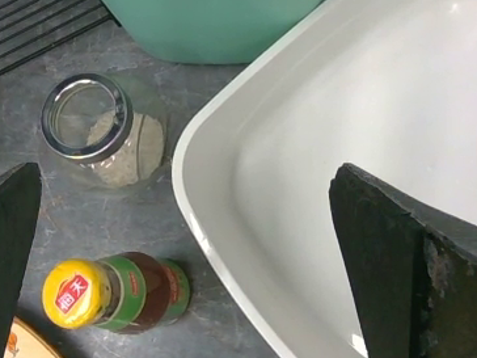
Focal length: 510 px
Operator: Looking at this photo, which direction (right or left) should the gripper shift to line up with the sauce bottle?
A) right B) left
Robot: B
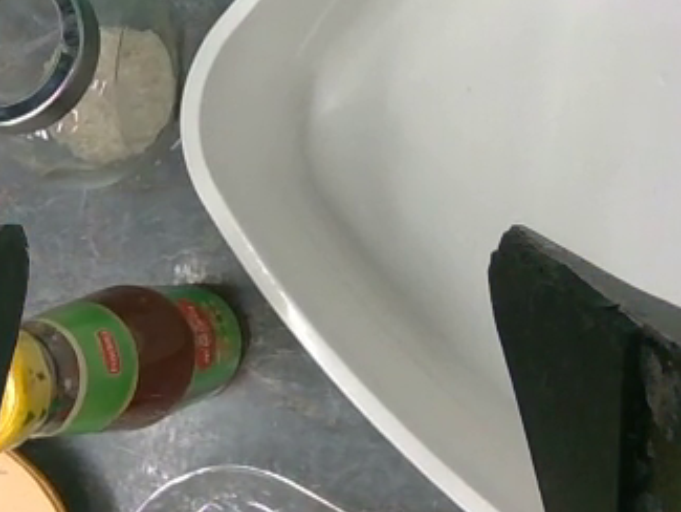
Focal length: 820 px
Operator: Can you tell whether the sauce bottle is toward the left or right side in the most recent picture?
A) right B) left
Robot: B
